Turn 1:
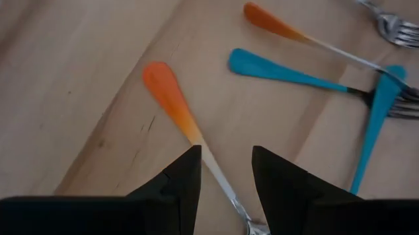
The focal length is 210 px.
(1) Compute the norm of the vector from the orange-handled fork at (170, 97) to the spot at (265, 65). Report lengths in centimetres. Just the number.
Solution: 7.6
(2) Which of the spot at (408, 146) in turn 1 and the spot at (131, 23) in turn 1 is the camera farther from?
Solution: spot at (408, 146) in turn 1
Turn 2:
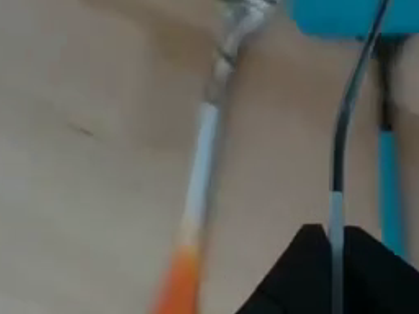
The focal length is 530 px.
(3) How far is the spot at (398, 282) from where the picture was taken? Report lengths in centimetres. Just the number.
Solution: 7.4
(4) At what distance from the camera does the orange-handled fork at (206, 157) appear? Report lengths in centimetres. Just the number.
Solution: 18.4
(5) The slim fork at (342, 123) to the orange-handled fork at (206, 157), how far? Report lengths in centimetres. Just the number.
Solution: 4.9
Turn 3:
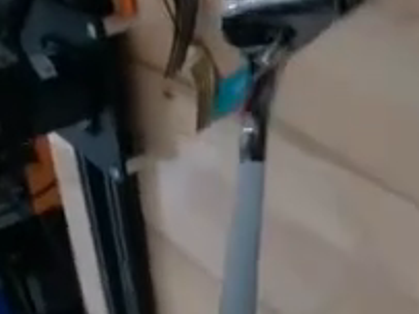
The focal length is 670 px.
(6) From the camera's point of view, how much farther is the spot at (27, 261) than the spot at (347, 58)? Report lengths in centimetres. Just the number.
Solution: 271.2
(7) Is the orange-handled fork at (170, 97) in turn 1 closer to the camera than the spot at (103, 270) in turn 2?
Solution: yes
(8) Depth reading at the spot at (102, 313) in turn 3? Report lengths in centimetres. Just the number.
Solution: 72.6
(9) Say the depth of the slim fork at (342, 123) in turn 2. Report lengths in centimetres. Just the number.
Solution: 16.0
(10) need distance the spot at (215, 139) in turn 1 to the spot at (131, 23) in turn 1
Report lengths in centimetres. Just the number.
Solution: 10.2
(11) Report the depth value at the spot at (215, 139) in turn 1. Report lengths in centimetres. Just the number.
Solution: 15.8
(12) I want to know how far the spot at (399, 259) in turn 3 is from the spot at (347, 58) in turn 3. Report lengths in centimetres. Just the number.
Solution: 9.3
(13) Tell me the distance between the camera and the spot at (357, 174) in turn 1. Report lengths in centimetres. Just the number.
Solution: 17.3
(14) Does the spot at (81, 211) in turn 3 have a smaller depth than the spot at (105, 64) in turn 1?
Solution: no
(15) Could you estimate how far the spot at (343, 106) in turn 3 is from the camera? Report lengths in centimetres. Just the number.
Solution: 31.0
